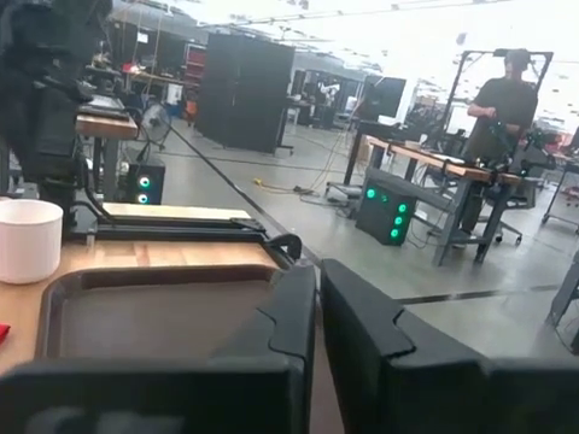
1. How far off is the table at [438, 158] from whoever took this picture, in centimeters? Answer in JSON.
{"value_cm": 335.3}
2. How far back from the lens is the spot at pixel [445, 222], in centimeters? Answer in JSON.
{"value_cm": 343.6}
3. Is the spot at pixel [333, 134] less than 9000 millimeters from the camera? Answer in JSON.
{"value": true}
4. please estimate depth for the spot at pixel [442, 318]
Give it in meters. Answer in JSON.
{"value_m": 2.509}
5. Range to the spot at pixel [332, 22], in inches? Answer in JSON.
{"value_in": 216.0}
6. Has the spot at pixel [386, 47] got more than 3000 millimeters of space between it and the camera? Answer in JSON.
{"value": true}
